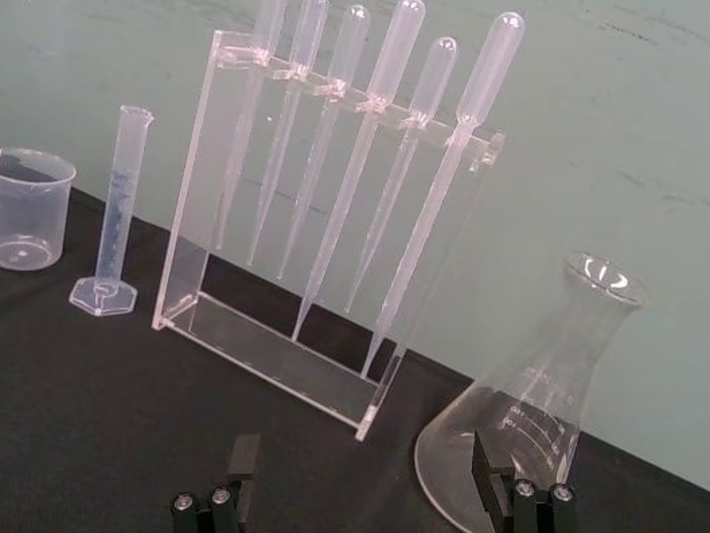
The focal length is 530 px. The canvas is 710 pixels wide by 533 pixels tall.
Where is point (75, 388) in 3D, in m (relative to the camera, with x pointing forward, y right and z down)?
(0.278, -0.150, 0.065)

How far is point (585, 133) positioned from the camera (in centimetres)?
56.3

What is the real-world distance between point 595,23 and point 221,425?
512 millimetres

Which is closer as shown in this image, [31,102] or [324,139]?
[324,139]

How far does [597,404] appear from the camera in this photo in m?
0.657

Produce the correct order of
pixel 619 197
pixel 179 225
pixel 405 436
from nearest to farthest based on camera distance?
pixel 179 225, pixel 405 436, pixel 619 197

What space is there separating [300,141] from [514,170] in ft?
0.855

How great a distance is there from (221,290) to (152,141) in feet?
1.393

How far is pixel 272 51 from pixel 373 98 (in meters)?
0.061

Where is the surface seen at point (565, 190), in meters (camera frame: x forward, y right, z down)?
(0.588, 0.231, -0.084)

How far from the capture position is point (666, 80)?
52.6 centimetres

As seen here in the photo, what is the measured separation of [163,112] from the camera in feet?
2.333

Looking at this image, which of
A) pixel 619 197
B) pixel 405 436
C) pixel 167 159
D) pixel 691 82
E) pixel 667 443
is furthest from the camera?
pixel 167 159

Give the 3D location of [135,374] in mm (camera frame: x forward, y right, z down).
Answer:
(301, -127, 62)

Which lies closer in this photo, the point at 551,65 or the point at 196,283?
the point at 196,283

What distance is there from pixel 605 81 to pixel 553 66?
0.176ft

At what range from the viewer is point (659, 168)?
1.815 feet

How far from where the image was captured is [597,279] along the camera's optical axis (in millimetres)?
254

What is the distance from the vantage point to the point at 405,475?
0.996 ft

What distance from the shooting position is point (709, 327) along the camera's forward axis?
23.17 inches

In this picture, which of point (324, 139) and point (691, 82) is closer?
point (324, 139)

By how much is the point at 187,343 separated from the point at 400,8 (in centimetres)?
23.3

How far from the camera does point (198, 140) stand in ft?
0.938
